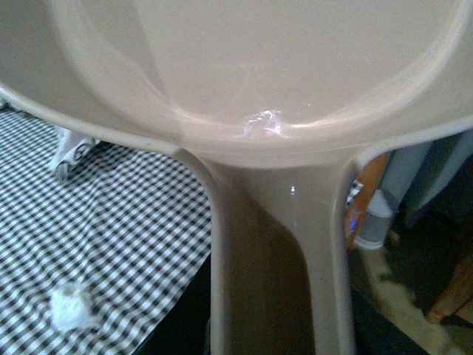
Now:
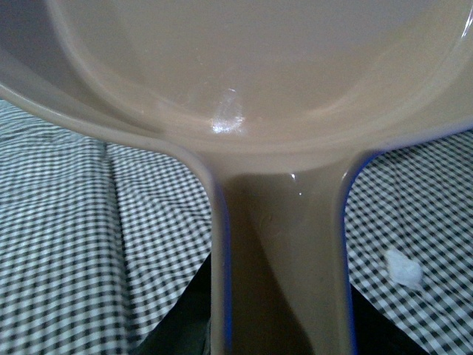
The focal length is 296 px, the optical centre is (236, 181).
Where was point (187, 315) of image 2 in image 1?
on the gripper
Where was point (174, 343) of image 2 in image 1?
on the gripper
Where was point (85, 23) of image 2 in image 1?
out of view
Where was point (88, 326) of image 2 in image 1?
on the gripper
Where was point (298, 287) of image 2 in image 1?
moved
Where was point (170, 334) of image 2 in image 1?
on the gripper
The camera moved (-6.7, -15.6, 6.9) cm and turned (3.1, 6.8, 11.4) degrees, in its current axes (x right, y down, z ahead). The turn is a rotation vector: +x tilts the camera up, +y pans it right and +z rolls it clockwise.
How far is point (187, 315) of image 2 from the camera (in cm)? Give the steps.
Match in image 1: it moves with the camera, so can't triangulate
Depth ≈ 6.6 cm
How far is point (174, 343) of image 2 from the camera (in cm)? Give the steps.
Match in image 1: it moves with the camera, so can't triangulate
Depth ≈ 6.3 cm
